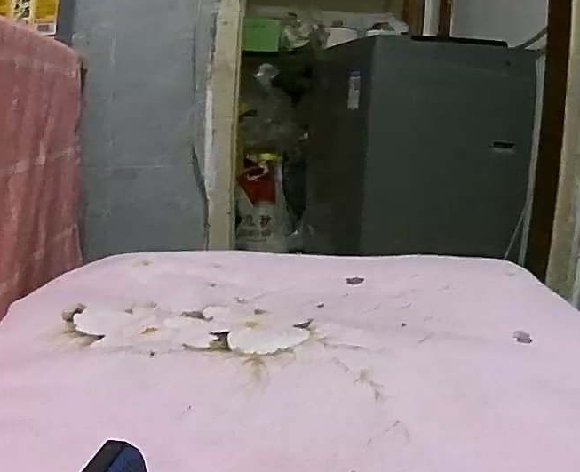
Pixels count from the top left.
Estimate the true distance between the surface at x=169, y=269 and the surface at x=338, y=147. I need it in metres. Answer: 1.045 metres
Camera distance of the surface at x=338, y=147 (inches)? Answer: 57.2 inches
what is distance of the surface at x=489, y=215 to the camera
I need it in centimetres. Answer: 138.0 centimetres
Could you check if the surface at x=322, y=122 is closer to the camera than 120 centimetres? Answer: no
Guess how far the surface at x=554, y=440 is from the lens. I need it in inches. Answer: 8.6 inches
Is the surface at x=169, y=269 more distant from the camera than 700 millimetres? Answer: no
